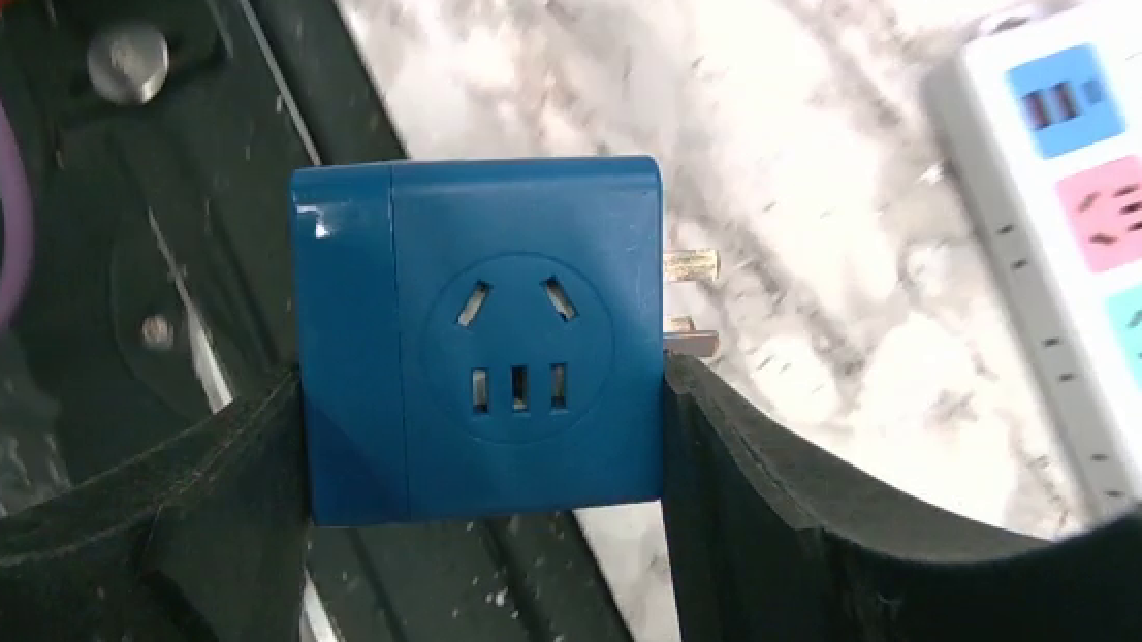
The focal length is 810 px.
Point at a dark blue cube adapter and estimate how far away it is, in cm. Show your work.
Pixel: (482, 296)
Edge pixels: (299, 348), (662, 326)
Size in pixels = √((662 − 299)² + (348 − 326)²) = 364 px
Physical size ≈ 5.7 cm
Distance from the camera = focal length × physical size / size in pixels = 810 × 5.7 / 364 = 12.7 cm
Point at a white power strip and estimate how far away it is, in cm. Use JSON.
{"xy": [1060, 110], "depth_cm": 27.7}
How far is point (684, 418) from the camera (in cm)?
11.5
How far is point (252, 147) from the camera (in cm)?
30.4
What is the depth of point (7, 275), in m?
0.29
